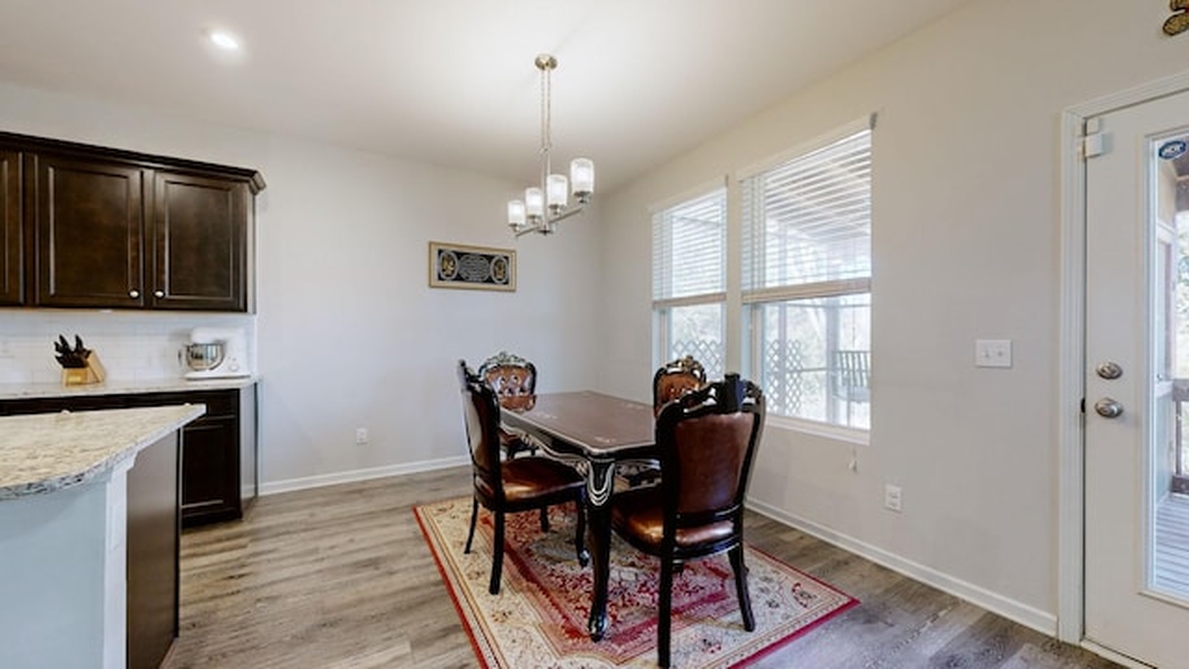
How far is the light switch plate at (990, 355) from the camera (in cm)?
203.3
